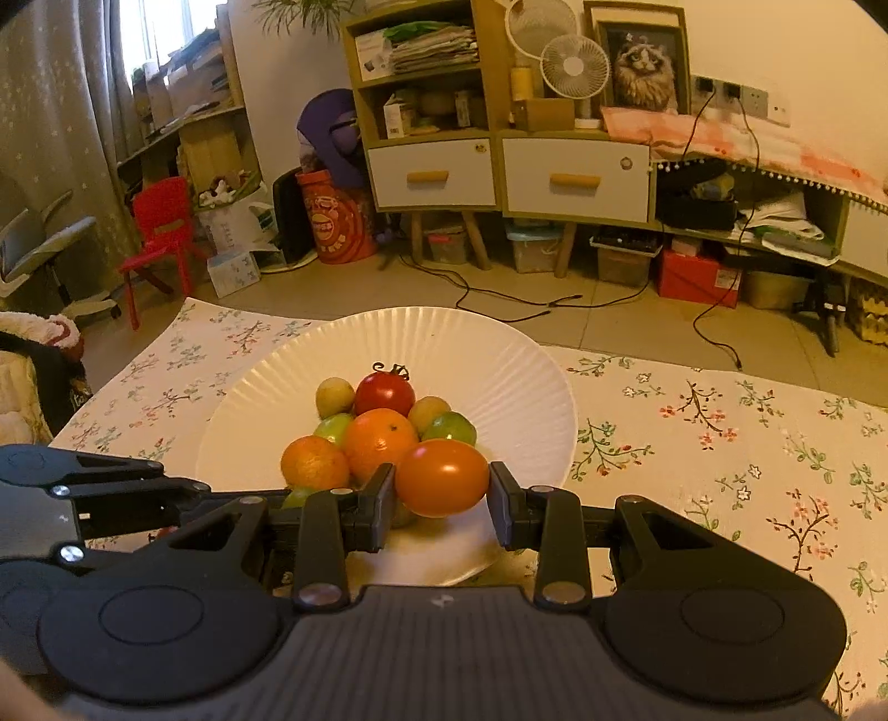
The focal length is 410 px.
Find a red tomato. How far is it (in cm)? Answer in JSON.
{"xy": [383, 389], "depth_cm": 23.4}
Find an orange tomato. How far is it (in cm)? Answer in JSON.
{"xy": [442, 476], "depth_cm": 13.3}
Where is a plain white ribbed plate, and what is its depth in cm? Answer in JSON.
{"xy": [492, 374], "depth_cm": 24.9}
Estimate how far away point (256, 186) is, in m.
1.411
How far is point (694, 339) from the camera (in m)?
0.798
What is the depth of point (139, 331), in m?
1.253
